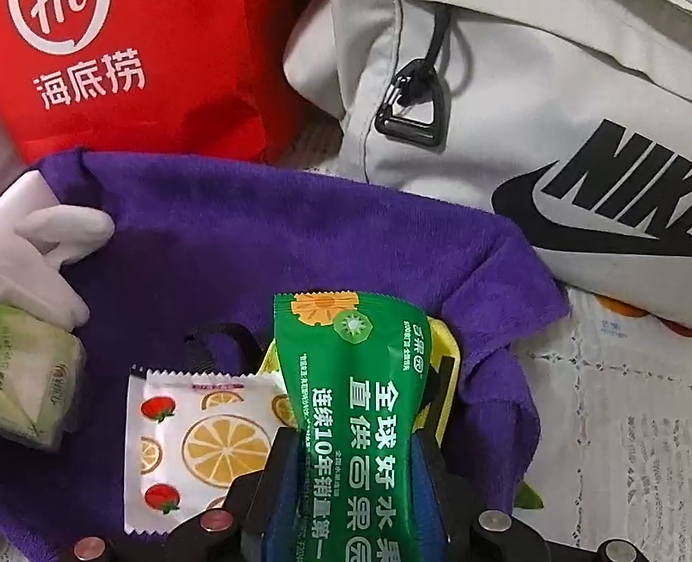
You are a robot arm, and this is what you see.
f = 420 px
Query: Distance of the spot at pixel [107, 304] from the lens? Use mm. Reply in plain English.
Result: From the viewpoint of this photo, the spot at pixel [107, 304] is 206 mm away.
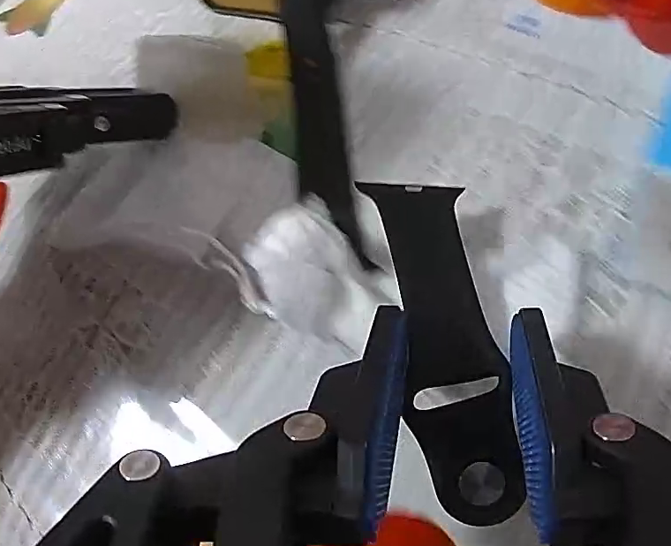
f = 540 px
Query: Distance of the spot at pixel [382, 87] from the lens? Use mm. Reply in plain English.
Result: From the viewpoint of this photo, the spot at pixel [382, 87] is 202 mm away.
